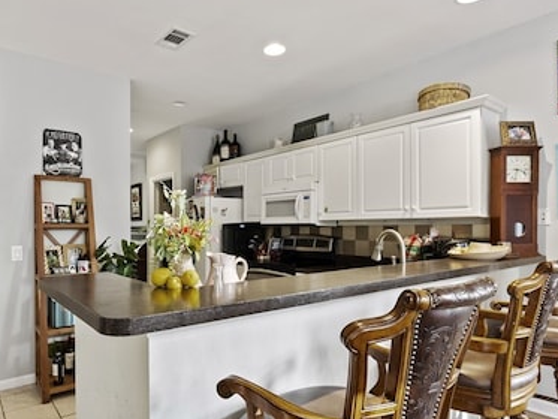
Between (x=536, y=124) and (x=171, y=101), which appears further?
(x=171, y=101)

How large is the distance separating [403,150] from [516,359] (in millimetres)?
1993

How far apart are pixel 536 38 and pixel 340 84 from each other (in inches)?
62.2

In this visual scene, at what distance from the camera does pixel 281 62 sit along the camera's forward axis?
352 centimetres

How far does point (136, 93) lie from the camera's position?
406cm

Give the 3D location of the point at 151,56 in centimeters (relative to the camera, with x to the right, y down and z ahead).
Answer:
(-104, -123, 323)

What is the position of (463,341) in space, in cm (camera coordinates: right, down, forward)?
(46, 34, 107)

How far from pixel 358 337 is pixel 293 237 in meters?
3.72

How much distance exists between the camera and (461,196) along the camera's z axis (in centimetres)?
296

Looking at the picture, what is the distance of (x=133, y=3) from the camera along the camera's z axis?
250 centimetres

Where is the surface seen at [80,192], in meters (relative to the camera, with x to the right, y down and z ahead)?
(-1.74, -0.14, 3.35)

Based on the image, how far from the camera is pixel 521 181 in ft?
9.43

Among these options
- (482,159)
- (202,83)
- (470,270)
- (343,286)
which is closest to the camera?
(343,286)

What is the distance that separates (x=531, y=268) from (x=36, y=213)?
3.69 metres

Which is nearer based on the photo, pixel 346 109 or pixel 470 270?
pixel 470 270

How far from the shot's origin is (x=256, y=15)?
8.98ft

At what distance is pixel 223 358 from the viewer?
120 cm

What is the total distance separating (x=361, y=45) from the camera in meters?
3.28

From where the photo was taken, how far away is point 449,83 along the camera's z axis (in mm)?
3263

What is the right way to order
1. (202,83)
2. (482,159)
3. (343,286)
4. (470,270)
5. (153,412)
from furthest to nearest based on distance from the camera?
(202,83) > (482,159) > (470,270) > (343,286) > (153,412)

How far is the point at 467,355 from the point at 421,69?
264cm

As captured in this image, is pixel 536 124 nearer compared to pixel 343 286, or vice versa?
pixel 343 286

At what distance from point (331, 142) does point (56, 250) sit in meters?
2.61
